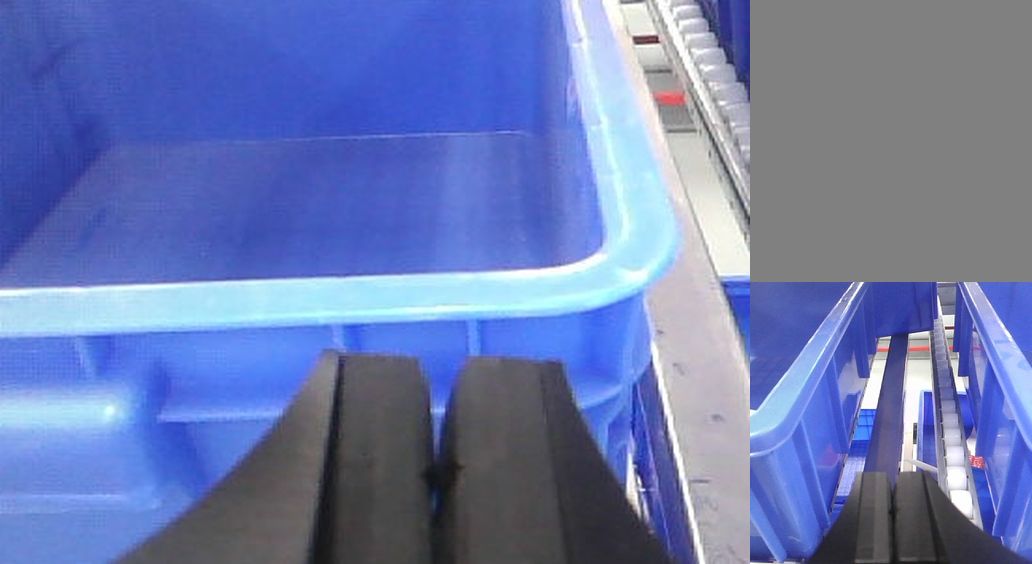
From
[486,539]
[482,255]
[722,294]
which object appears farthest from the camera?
[482,255]

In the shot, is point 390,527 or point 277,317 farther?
point 277,317

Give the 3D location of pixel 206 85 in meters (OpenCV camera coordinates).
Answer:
(-0.110, -0.128, 0.602)

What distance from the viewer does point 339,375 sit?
0.397ft

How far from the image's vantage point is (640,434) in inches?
14.49

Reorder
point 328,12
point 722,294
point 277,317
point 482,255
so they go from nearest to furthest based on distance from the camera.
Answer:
point 277,317
point 722,294
point 482,255
point 328,12

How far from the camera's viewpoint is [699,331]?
15.24 inches

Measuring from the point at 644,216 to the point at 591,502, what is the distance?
0.12 m

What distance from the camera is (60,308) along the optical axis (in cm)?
19.0

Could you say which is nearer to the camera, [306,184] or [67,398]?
[67,398]

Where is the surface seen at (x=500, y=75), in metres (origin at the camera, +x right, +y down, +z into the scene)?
(0.079, -0.131, 0.580)

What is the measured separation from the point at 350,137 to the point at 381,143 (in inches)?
0.87

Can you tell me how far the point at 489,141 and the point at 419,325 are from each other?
16.82 inches

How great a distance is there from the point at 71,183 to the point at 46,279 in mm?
103

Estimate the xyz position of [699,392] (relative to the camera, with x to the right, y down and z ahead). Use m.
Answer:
(0.124, 0.042, 0.355)

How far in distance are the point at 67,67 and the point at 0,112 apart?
7.8cm

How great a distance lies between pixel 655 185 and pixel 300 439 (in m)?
0.14

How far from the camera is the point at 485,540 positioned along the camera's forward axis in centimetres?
9.0

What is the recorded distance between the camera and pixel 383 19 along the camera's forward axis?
1.860 feet

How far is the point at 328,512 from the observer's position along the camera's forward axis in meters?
0.09

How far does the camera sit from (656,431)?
34.8 centimetres

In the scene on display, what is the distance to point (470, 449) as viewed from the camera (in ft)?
0.34

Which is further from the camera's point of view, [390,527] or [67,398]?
[67,398]
